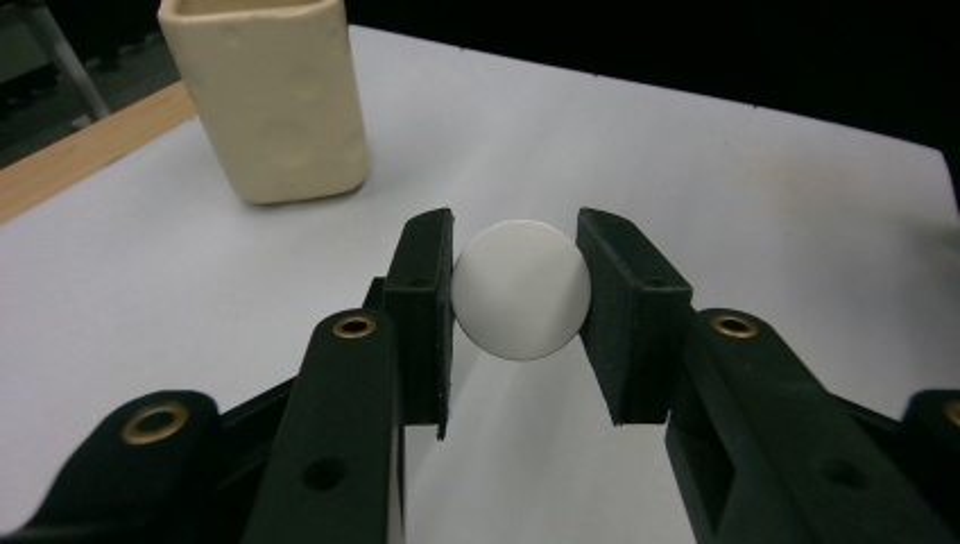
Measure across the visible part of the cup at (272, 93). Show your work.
Actual size ≈ 7.8 cm
Edges: (196, 107), (355, 80)
Size in the image = √((355 − 196)² + (107 − 80)²) = 161 px
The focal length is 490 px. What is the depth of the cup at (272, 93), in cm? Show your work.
Distance = focal length × actual size ÷ size in the image = 490 × 7.8 ÷ 161 = 23.7 cm
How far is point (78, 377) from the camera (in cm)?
21.4
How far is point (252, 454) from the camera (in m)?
0.066
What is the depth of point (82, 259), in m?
0.263
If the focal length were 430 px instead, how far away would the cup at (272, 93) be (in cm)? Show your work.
Distance = focal length × actual size ÷ size in the image = 430 × 7.8 ÷ 161 = 20.8 cm
